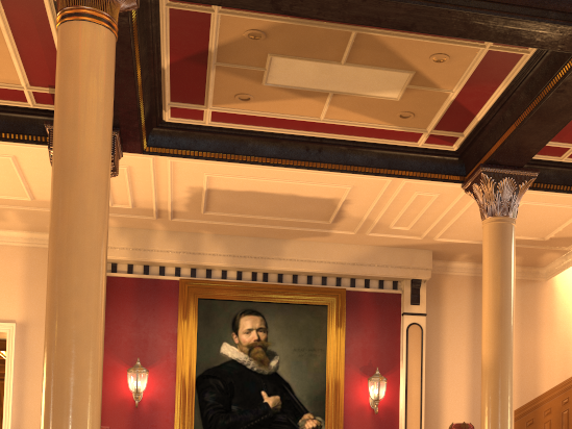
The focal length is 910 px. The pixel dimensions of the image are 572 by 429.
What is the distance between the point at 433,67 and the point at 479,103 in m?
0.87

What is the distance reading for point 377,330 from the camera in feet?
46.9

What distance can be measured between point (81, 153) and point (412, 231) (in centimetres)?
808

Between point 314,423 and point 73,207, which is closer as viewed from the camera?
point 73,207

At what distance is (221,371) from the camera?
1378cm

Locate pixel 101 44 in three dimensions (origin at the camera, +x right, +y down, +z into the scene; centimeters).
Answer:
(-115, -101, 630)

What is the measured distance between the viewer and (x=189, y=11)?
790 centimetres

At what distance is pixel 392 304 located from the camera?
1443 cm

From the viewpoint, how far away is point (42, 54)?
8737mm

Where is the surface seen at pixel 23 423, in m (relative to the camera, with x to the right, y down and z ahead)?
(-3.81, 3.02, 13.48)

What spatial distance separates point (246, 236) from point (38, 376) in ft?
12.0

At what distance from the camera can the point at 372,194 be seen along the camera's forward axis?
39.5 ft

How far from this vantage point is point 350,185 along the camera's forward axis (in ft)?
38.6

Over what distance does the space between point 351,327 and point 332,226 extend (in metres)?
1.80

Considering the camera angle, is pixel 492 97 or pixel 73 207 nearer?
pixel 73 207

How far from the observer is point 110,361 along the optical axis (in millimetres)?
13656

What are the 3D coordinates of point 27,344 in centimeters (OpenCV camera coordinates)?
(-377, 192, 1384)

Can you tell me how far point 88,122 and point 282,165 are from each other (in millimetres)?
4158

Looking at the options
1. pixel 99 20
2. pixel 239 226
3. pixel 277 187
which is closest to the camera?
pixel 99 20

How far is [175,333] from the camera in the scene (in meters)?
13.9

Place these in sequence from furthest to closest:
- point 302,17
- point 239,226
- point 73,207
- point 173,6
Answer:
point 239,226
point 173,6
point 302,17
point 73,207

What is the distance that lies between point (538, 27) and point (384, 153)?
326 centimetres

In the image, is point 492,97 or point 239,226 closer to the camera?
point 492,97
